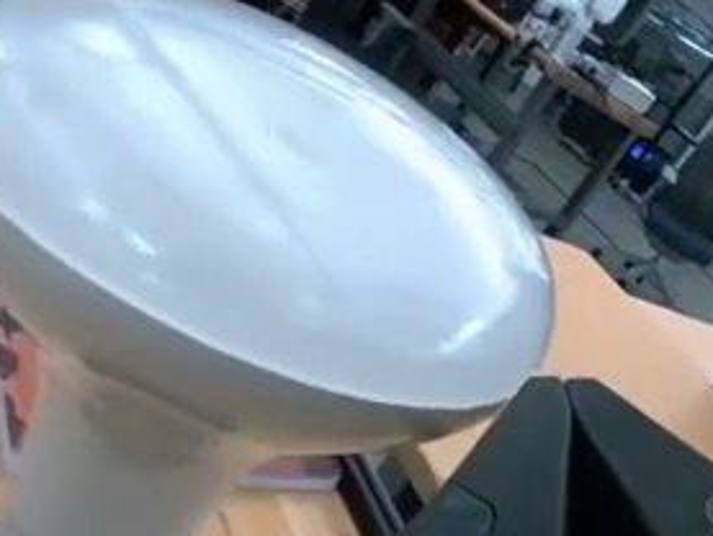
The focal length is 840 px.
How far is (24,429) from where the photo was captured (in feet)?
1.556

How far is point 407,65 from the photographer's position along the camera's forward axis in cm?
373.7

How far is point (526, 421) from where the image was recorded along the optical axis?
0.088 m

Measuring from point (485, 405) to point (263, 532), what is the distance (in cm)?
43.1

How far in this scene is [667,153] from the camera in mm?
4852

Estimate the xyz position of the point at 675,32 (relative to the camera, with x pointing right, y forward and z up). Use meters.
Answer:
(1.977, 4.917, 1.464)

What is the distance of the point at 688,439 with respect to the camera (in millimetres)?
975

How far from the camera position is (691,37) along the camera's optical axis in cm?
491.8

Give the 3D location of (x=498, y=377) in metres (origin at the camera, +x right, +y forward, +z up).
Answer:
(0.019, 0.109, -0.014)

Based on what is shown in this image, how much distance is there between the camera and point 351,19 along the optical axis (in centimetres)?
370.1

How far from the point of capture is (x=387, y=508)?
1.831 ft

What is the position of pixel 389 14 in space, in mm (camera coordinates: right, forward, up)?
(158, 3703, 1125)

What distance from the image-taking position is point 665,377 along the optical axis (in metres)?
1.126
